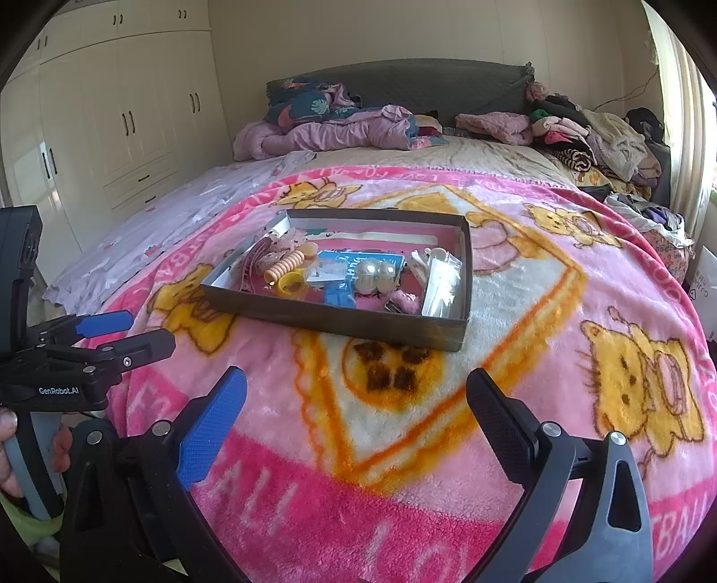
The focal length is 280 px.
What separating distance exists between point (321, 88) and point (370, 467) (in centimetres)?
184.9

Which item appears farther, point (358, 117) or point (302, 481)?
point (358, 117)

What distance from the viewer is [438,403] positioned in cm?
20.0

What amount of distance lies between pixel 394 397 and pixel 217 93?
3238 millimetres

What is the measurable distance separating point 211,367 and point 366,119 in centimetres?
135.8

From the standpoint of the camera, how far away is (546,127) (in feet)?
3.448

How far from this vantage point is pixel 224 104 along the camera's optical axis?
2.171m

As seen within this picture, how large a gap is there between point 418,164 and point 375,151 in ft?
1.164

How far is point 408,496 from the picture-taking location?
0.148 m

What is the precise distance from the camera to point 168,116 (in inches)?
64.33

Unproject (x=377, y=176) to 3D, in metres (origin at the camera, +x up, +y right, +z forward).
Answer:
(0.326, 0.058, 0.708)

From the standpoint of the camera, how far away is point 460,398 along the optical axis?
199mm

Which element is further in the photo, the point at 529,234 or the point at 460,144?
the point at 460,144

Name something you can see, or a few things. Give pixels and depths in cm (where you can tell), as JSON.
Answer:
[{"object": "blue card", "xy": [352, 262]}, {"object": "orange spiral tie", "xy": [283, 266]}, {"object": "pink cartoon blanket", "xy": [516, 287], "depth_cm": 29.0}, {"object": "shallow grey cardboard box", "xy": [341, 321], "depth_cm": 25.2}]

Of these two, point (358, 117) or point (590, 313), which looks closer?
point (590, 313)

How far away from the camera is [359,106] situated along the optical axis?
1.350 metres

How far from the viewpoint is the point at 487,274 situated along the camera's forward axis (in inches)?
12.55

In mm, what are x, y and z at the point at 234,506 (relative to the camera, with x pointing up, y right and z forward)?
(-162, -94, 149)
